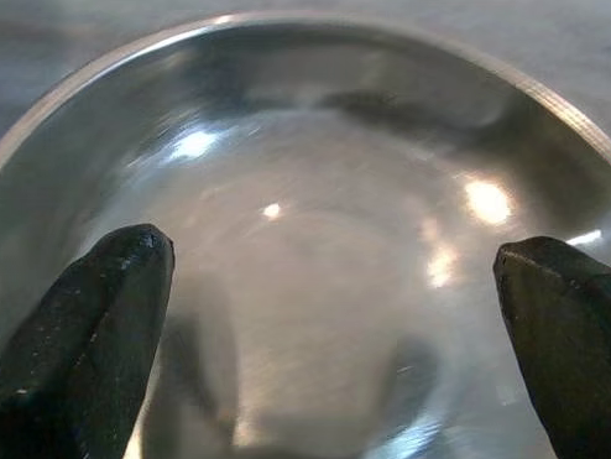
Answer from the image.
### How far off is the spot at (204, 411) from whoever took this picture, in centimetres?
12.0 cm.

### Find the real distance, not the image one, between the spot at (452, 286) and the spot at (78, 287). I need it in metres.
I get 0.107 m.

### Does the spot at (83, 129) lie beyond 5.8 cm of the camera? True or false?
true

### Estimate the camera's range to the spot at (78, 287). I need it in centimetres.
Roughly 7.0 cm from the viewpoint.

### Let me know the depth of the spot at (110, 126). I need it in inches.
That's 5.1 in.

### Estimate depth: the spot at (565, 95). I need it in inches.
Estimated at 7.4 in.

